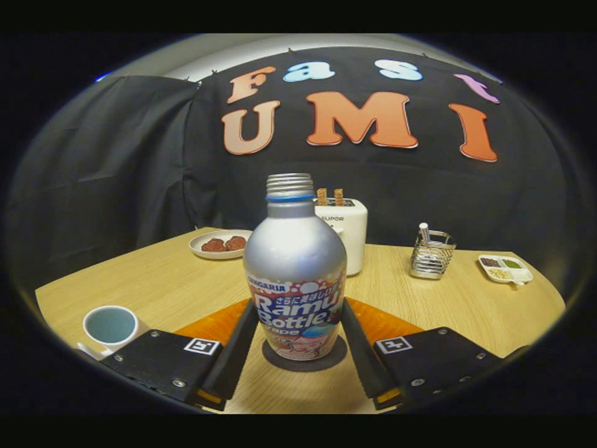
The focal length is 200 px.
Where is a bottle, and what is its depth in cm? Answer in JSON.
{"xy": [295, 273], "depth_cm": 10.2}
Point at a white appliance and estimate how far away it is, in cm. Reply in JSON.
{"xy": [347, 231], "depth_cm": 36.6}
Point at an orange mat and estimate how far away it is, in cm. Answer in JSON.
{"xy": [387, 323], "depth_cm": 10.2}
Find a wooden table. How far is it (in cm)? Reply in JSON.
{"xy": [437, 305], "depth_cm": 26.2}
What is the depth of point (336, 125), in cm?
59.3
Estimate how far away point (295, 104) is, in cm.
61.4
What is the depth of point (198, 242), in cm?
55.3
